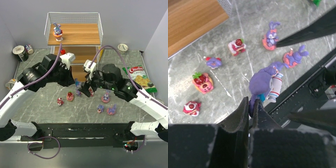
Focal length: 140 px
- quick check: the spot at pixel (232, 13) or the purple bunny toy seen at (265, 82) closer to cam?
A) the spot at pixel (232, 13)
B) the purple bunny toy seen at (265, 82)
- B)
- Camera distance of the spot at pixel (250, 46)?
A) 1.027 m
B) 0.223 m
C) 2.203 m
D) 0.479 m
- D)
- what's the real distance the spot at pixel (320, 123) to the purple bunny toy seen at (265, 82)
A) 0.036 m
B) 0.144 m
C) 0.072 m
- C)
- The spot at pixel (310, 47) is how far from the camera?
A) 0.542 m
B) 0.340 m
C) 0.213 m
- A)
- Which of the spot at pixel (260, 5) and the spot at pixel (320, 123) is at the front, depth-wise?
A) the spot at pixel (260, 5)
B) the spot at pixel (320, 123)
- B)
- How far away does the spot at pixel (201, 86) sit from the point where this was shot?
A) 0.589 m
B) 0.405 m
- B)
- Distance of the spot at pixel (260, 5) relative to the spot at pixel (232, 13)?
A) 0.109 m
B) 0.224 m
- A)
